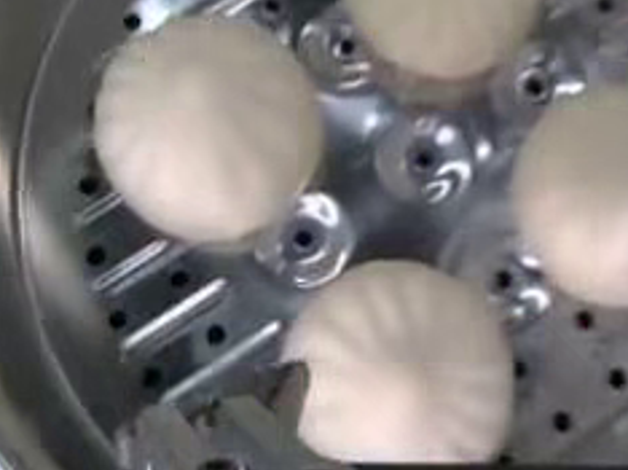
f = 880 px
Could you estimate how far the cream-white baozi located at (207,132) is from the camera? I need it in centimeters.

The depth is 27.1 cm.

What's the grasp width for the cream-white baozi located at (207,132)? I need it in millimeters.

Something like 71 mm.

